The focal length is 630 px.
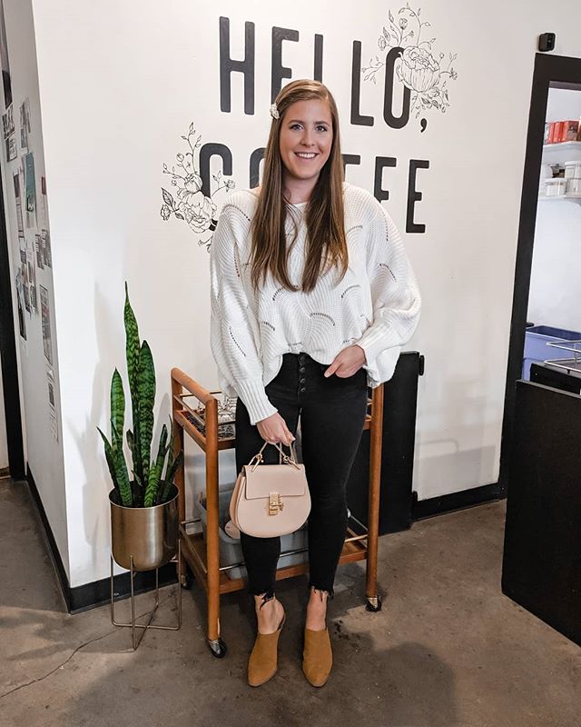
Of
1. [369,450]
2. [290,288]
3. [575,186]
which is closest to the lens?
[290,288]

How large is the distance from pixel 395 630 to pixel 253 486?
77cm

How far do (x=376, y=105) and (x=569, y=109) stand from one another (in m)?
2.31

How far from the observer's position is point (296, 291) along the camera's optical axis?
1604 millimetres

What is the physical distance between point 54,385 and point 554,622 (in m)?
1.76

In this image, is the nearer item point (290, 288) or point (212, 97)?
point (290, 288)

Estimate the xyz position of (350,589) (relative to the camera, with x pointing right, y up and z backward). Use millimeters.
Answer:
(210, -785, -2205)

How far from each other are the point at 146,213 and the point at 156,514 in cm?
91

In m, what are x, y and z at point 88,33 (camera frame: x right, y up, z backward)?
(-0.56, 0.92, -1.77)

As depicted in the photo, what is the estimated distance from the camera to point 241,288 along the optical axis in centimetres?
162

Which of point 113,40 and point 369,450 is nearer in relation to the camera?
point 113,40

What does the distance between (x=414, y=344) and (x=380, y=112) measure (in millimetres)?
890

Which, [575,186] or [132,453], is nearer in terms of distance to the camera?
[132,453]

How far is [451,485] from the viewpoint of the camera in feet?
9.20

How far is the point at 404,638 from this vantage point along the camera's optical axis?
6.43 ft

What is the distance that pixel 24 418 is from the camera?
3018 mm

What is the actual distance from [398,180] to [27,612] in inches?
78.0

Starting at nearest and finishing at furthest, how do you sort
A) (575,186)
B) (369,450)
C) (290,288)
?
(290,288) < (369,450) < (575,186)

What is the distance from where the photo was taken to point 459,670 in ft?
5.98

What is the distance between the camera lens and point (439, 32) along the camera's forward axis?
2.34 meters

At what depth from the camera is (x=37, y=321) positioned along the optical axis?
2.25 m

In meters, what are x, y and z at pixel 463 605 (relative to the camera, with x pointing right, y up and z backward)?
(0.58, -0.82, -2.14)

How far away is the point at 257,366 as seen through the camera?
163 cm
